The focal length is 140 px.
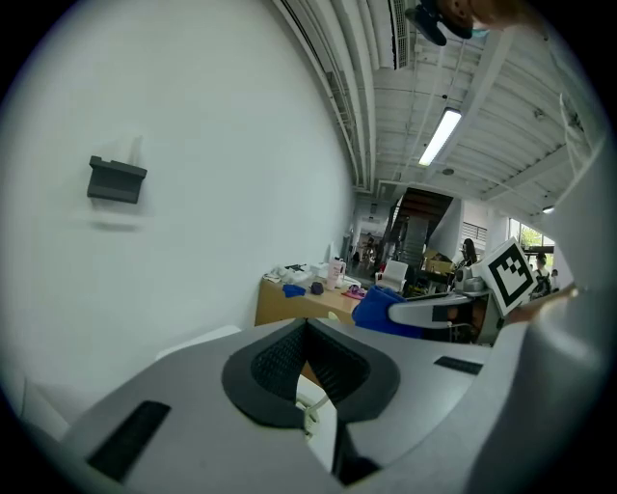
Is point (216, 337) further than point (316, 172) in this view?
No

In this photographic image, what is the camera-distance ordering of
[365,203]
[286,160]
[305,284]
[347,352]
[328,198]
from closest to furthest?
[347,352]
[286,160]
[305,284]
[328,198]
[365,203]

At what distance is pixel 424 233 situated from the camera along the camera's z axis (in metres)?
2.500

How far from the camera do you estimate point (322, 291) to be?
92.9cm

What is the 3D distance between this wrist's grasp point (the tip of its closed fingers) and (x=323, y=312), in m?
0.732

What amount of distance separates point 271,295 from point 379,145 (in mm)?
2710

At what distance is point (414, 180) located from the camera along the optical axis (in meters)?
2.527

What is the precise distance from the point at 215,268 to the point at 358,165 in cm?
266.9

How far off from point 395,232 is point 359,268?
133.8 centimetres

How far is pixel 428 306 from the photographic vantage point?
12.4 cm

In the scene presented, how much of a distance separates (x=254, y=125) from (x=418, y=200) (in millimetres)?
3650

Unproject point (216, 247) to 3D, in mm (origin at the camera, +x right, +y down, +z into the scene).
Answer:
(-393, -12, 591)

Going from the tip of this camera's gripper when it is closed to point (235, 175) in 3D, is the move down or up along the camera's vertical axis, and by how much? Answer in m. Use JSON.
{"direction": "up", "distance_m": 0.393}

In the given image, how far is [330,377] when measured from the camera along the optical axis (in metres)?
0.069

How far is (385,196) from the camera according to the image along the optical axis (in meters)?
3.336

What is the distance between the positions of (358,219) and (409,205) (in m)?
1.339

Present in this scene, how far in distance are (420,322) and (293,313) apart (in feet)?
2.640

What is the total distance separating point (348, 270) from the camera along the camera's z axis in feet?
11.004

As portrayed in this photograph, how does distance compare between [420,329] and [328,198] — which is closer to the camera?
[420,329]

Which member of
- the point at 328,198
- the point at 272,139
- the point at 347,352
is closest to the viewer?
the point at 347,352

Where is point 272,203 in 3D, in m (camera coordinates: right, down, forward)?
(-0.200, -0.291, 0.864)

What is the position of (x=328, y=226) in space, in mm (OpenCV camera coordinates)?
(324, -330, 1975)

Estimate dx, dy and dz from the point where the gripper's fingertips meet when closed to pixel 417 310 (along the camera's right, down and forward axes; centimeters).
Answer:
(12.0, 1.5, 2.4)

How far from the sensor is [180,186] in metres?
0.387

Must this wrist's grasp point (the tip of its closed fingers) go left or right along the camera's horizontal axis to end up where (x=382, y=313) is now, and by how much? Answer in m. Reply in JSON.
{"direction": "right", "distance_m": 0.095}

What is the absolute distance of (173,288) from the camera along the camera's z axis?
433 mm

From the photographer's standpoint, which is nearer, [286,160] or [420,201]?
[286,160]
